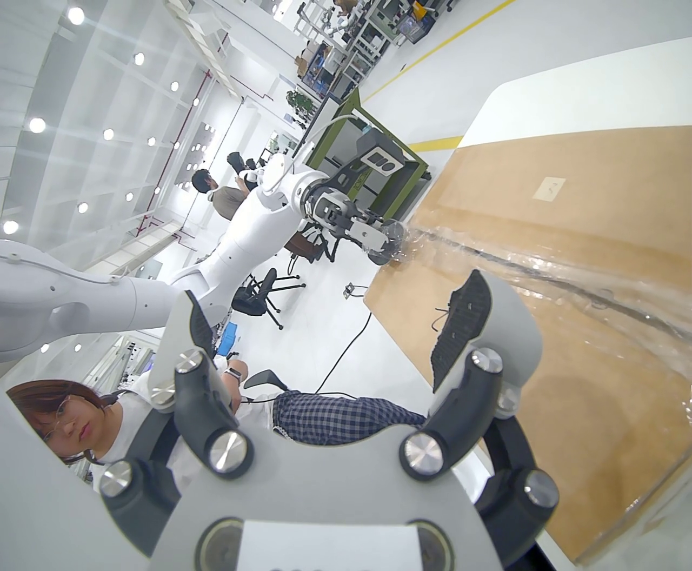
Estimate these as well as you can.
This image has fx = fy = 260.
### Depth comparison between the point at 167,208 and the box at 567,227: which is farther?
The point at 167,208

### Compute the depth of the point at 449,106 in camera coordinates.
1.90 m

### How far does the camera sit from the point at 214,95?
5.17 m

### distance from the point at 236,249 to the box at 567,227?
0.46 m

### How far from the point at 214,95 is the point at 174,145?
1.32 m

